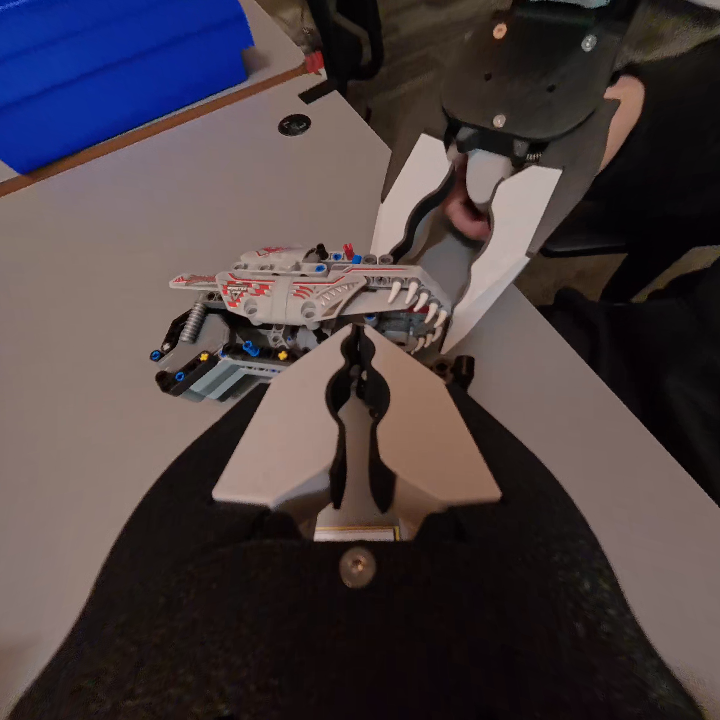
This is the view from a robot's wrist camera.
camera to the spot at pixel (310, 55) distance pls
74.5 cm.
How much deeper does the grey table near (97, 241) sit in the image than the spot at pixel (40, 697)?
23.5 cm.
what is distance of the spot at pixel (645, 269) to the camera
34.8 cm.
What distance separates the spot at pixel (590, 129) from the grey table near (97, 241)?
36.9 cm.
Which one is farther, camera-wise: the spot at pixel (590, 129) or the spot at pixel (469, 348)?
The spot at pixel (469, 348).
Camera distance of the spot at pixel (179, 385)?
16.5 cm.
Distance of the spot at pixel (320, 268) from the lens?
15.3 cm.
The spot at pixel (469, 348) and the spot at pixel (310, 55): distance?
93.6 cm.
